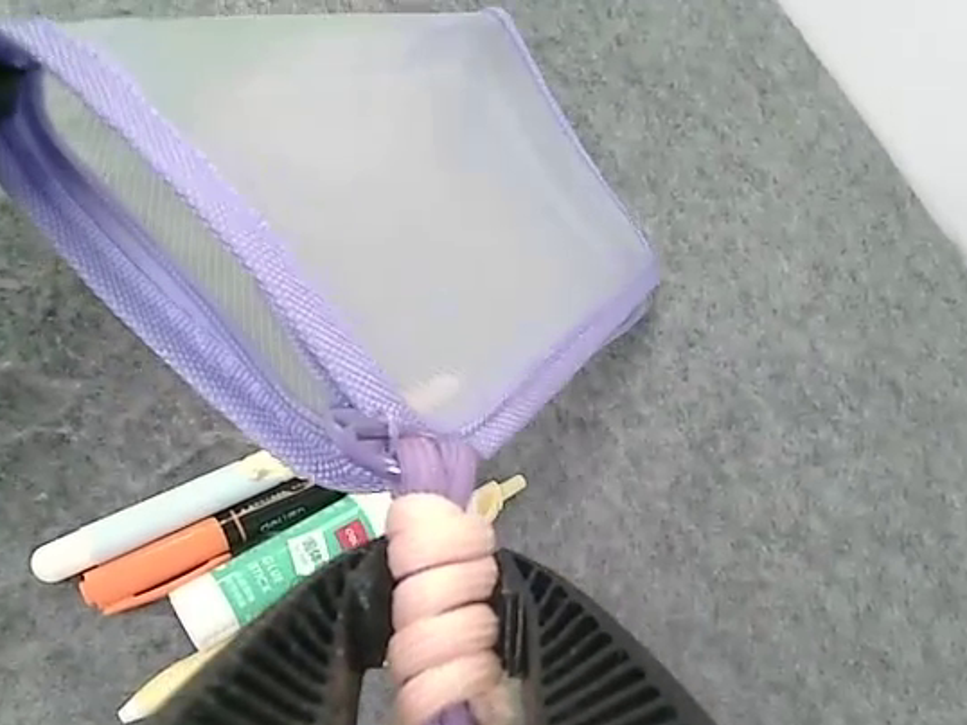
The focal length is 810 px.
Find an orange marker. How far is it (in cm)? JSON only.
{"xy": [141, 576], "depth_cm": 23.2}
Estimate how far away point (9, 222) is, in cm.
25.0
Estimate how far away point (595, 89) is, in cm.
35.4
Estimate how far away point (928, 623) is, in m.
0.354
